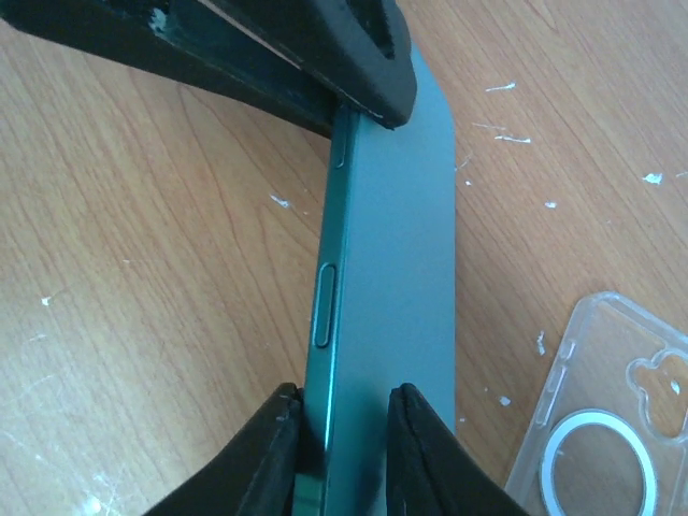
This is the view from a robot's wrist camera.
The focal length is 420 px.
Find the distance between the green phone at (387, 269) and the camera. Use metres. About 0.107 m.
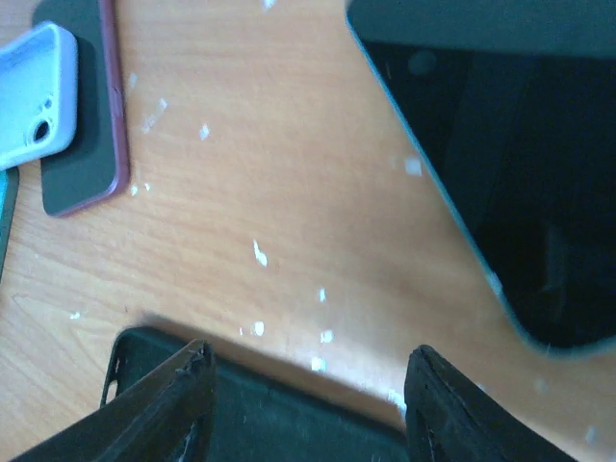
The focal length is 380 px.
Find the distance between the spot at pixel (260, 33) and the camera. Use metres. About 0.175 m.
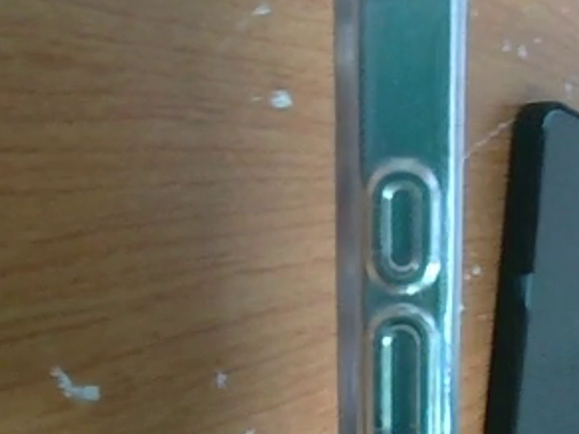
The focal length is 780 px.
Find the distance between the phone case at (401, 56) and the camera. Use metres. About 0.066 m.
